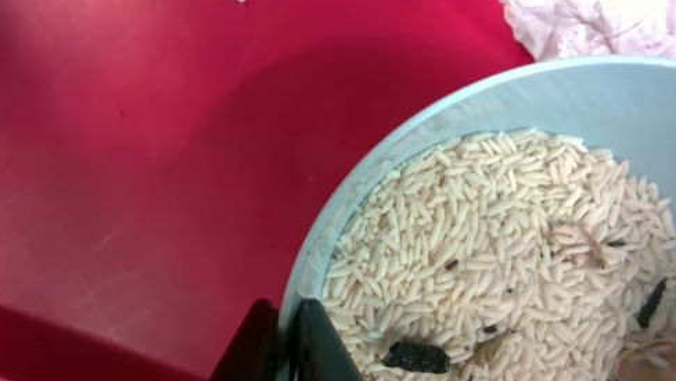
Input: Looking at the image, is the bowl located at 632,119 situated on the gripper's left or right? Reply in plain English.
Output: Relative to the gripper, the bowl located at 632,119 is on the right.
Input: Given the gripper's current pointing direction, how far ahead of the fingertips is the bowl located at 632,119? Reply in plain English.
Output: The fingertips would draw level with the bowl located at 632,119 after a forward move of 2.1 cm.
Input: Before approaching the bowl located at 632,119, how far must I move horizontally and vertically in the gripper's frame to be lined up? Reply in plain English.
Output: In the gripper's own frame, pointing the fingers straight at the bowl located at 632,119 calls for a shift of 7.6 cm to the right and 3.7 cm up.
